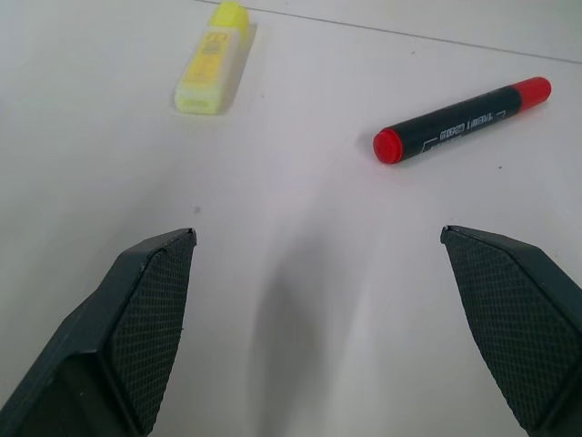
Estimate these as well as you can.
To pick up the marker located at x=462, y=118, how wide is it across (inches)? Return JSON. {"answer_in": 0.7}
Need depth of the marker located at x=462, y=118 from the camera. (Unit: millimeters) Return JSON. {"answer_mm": 190}
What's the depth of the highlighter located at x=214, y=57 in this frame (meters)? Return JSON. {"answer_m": 0.216}
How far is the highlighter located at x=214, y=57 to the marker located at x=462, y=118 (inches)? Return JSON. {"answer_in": 5.8}
